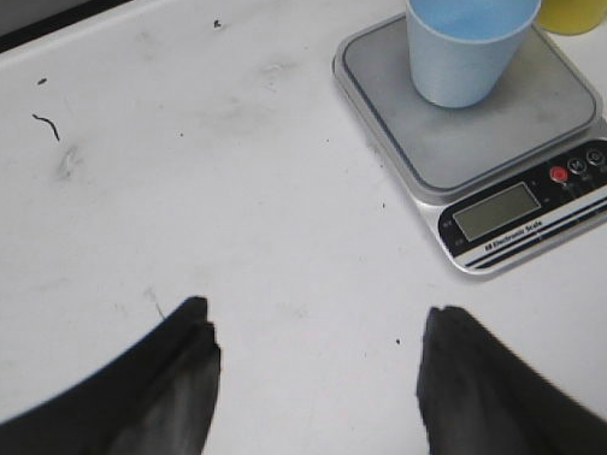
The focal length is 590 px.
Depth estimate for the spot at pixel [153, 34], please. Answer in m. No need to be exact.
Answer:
0.49 meters.
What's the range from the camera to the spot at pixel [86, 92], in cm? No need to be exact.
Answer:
48 centimeters.
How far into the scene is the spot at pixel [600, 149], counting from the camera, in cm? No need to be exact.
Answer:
39 centimeters.
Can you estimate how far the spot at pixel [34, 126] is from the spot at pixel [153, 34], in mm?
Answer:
120 millimeters.
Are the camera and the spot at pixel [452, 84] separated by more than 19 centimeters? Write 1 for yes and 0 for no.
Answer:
1
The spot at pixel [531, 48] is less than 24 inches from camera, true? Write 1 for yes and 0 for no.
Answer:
1
